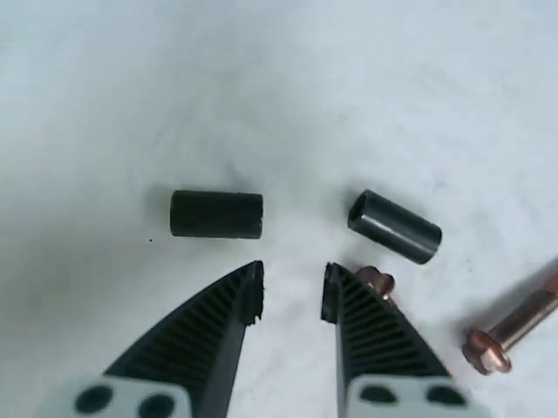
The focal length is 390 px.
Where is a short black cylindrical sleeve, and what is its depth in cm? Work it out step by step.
Position in the image: (216, 214)
Edge pixels: (169, 212), (262, 217)
Size in pixels = √((262 − 169)² + (217 − 212)²) = 93 px
Physical size ≈ 3.4 cm
Depth = focal length × physical size ÷ size in pixels = 390 × 3.4 ÷ 93 = 14.3 cm
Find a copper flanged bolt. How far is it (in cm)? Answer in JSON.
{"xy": [510, 329], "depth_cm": 15.6}
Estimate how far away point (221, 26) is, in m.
0.16
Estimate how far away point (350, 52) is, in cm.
16.4
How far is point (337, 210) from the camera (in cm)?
16.1
